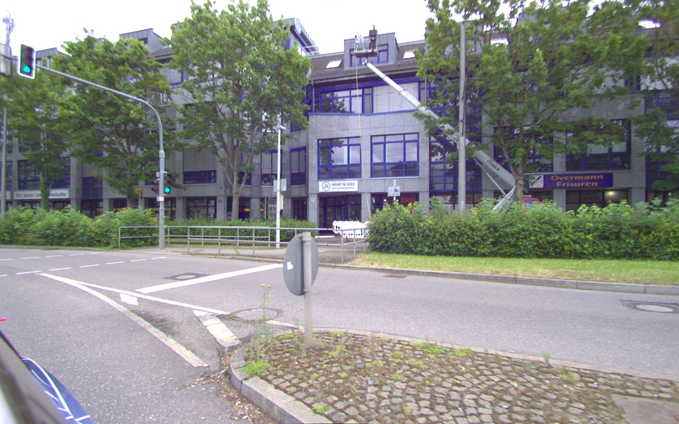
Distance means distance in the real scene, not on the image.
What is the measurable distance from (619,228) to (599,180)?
443 inches

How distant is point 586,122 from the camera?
16.3 metres

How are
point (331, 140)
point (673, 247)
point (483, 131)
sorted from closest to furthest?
point (673, 247) < point (483, 131) < point (331, 140)

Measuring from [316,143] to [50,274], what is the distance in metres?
17.9

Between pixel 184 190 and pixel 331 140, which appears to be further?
pixel 184 190

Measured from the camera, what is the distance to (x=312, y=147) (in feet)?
80.1

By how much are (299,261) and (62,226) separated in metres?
13.5

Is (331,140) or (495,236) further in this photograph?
(331,140)

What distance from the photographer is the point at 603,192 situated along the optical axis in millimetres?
21608

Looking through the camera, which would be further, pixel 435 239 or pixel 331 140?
pixel 331 140

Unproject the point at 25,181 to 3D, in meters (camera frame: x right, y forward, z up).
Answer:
(-28.88, 33.00, 2.68)

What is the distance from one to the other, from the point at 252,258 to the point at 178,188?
16290mm

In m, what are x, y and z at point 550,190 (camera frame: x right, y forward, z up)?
(13.77, 22.43, 1.23)

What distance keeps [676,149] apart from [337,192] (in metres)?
17.1

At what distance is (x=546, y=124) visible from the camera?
16.3 meters

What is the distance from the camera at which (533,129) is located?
17.3m

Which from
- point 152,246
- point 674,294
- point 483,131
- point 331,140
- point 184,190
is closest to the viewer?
point 674,294

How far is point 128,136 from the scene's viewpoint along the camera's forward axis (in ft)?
77.9

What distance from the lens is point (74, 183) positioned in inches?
1220

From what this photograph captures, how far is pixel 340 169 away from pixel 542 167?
480 inches

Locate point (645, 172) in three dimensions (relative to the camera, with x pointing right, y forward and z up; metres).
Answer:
(16.60, 18.82, 1.98)

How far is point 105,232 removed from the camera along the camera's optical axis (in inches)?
610

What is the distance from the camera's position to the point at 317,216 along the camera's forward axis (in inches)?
959
